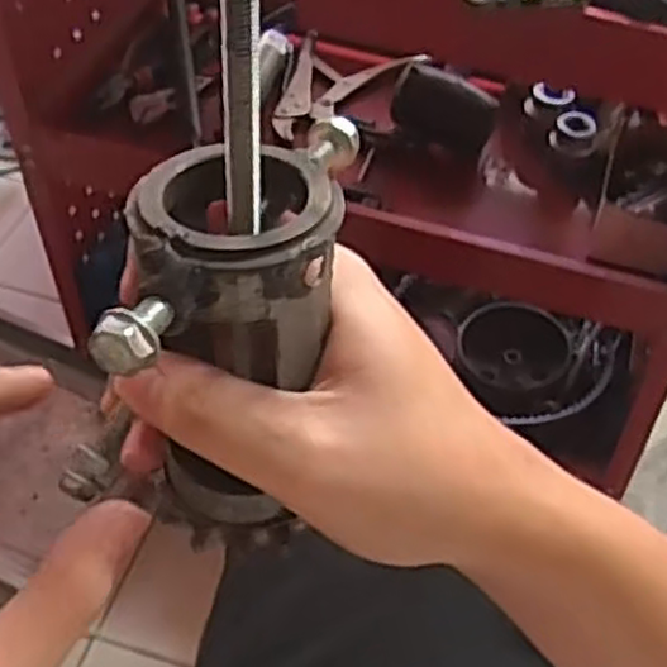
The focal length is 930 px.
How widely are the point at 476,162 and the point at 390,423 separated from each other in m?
0.724

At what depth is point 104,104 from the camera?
37.65 inches

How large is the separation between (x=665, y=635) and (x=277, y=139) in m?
0.760

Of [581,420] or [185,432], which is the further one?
[581,420]

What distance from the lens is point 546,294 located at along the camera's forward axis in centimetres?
85.4

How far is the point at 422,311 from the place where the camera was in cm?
112.9

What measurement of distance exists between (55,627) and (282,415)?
7.5cm

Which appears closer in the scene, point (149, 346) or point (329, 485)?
point (149, 346)

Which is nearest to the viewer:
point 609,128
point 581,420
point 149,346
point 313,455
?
point 149,346

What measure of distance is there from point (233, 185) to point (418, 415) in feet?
0.239

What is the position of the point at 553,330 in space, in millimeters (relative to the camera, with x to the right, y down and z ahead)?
(253, -3, 1056)

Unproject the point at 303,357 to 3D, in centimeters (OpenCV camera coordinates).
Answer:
(-0.7, 0.6, 23.3)

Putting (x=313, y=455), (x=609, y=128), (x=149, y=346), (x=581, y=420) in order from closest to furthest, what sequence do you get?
(x=149, y=346), (x=313, y=455), (x=609, y=128), (x=581, y=420)

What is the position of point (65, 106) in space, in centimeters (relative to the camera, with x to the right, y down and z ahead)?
(-26.3, -22.4, 92.5)

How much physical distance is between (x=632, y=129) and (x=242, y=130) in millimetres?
744

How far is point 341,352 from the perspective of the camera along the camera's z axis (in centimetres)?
23.4

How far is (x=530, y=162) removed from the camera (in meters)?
0.946

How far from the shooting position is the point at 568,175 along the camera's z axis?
3.005 feet

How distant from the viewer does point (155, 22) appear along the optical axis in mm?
1041

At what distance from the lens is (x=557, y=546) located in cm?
25.5

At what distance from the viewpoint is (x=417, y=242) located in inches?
35.28

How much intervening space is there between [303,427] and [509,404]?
0.841 meters
